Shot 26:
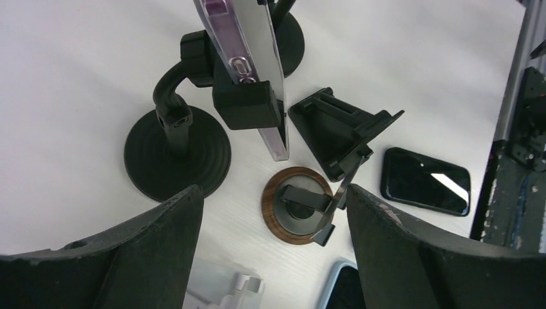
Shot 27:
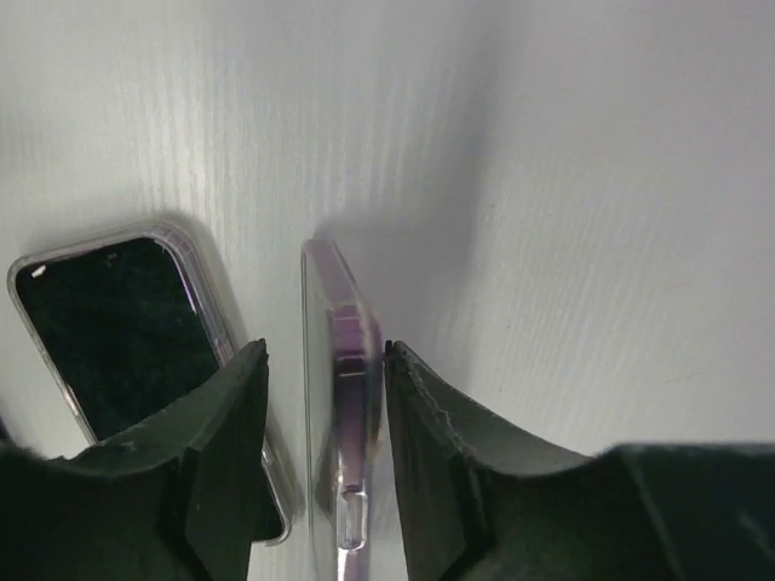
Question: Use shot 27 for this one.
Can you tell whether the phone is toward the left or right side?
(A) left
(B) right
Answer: A

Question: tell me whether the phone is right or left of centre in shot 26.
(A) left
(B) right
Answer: B

